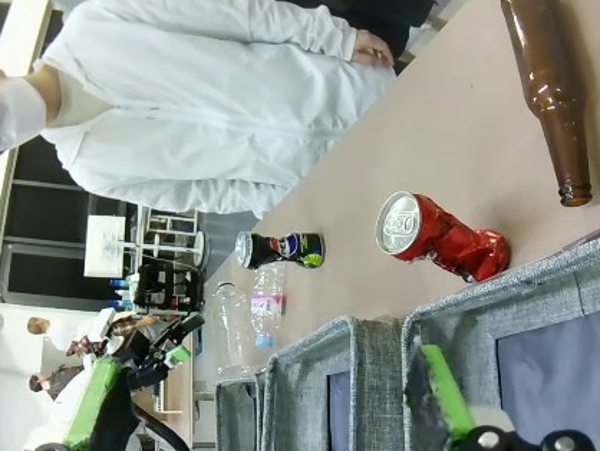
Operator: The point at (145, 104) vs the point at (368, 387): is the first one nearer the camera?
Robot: no
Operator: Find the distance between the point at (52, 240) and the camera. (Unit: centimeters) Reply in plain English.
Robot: 581.7 centimeters or so.
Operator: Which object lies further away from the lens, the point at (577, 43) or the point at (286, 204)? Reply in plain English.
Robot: That's the point at (286, 204).
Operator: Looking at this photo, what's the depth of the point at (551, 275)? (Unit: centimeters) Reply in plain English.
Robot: Around 31.5 centimeters.
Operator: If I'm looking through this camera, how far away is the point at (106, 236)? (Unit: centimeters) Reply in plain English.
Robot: Its depth is about 544.8 centimeters.
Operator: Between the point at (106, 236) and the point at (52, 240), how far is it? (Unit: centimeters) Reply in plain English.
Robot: About 95.2 centimeters, straight-line.
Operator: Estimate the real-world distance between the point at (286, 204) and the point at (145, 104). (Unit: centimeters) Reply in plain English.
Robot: Approximately 32.7 centimeters.
